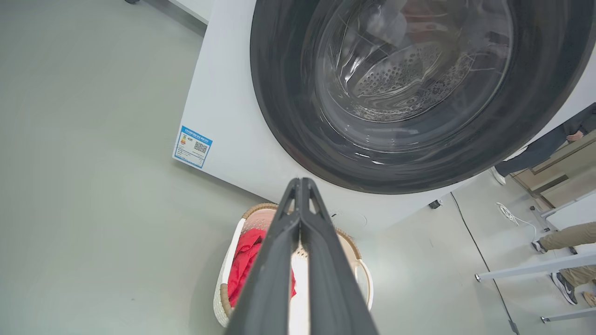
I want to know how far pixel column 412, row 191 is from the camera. It's 0.489 meters away.
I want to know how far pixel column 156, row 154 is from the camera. It's 0.542 meters away.
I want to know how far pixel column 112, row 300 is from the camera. It's 0.351 meters away.
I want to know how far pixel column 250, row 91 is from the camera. It's 0.411 meters away.
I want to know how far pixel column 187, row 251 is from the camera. It's 0.465 meters away.
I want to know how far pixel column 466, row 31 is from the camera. It's 0.327 meters away.
